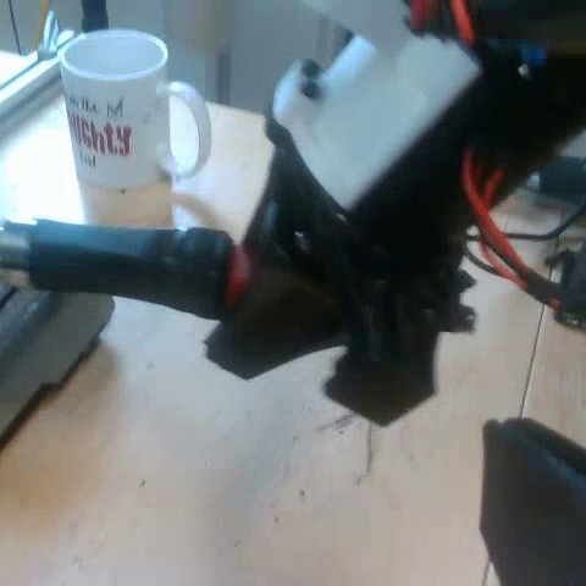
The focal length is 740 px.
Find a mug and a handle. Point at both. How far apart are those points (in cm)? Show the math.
Mug: pixel (117, 86), depth ~ 52.9 cm
Handle: pixel (177, 269), depth ~ 25.6 cm
Difference in the image plane ~ 15.5 cm
Depth difference = 52.9 - 25.6 = 27.3 cm
Distance = sqrt(difference in the image plane**2 + depth difference**2) = sqrt(15.5**2 + 27.3**2) = 31.4 cm
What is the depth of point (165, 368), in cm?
45.5
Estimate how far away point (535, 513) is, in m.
0.102
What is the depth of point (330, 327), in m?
0.232
